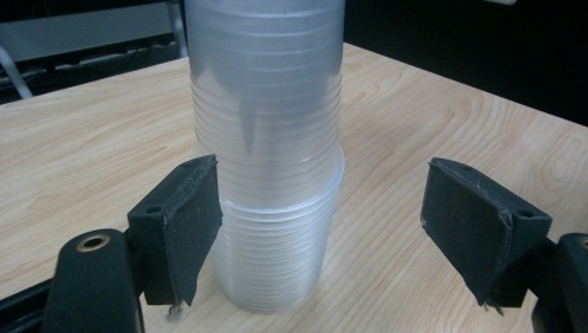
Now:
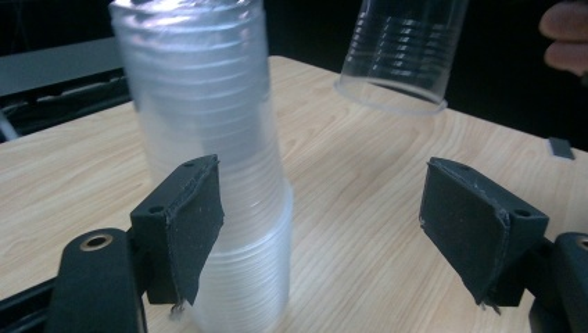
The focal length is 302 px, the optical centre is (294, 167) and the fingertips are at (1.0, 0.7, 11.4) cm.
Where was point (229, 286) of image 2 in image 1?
[263, 249]
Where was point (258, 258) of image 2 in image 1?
[299, 223]
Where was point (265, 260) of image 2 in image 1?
[306, 227]
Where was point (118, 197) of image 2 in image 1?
[141, 159]
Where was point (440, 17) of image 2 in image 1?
out of view
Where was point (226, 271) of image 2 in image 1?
[263, 231]
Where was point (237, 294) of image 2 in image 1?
[271, 260]
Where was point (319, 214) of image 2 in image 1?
[351, 188]
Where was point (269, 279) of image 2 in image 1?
[306, 249]
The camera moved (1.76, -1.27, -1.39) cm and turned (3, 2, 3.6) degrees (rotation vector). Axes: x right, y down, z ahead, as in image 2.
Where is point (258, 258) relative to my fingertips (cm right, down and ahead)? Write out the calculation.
Match in image 1: (299, 223)
Lens distortion: small
With the camera's turn undone = (299, 223) rotated by (-3, -2, -3.6) degrees = (293, 239)
Shift in x = 293 − 258 = 35 px
Pixels from centre = 293 − 294 = -1 px
Depth = (focal length × move right − pixels from centre × move ahead) ÷ shift = (302 × 1.76 − (-1) × (-1.39)) ÷ 35 = (531.52 − 1.39) ÷ 35 = 530.13 ÷ 35 = 15.1 cm
Right of the camera = (x − centre x) × depth ÷ focal length = (258 − 294) × 15.1 ÷ 302 = -1.8 cm
Down from the camera = (y − centre y) × depth ÷ focal length = (258 − 167) × 15.1 ÷ 302 = 4.5 cm
From the fingertips = (right, down, depth) − fingertips = (-1.8, 4.5, 15.1) − (1.0, 0.7, 11.4) = (-2.8, 3.8, 3.7) cm
Between the fingers? no
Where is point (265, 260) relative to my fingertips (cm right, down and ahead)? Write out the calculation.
Match in image 1: (306, 227)
Lens distortion: small
With the camera's turn undone = (306, 227) rotated by (-3, -2, -3.6) degrees = (300, 243)
Shift in x = 300 − 265 = 35 px
Pixels from centre = 300 − 294 = 6 px
Depth = (focal length × move right − pixels from centre × move ahead) ÷ shift = (302 × 1.76 − 6 × (-1.39)) ÷ 35 = (531.52 − (-8.34)) ÷ 35 = 539.86 ÷ 35 = 15.4 cm
Right of the camera = (x − centre x) × depth ÷ focal length = (265 − 294) × 15.4 ÷ 302 = -1.5 cm
Down from the camera = (y − centre y) × depth ÷ focal length = (260 − 167) × 15.4 ÷ 302 = 4.7 cm
From the fingertips = (right, down, depth) − fingertips = (-1.5, 4.7, 15.4) − (1.0, 0.7, 11.4) = (-2.5, 4.0, 4.0) cm
Between the fingers? no
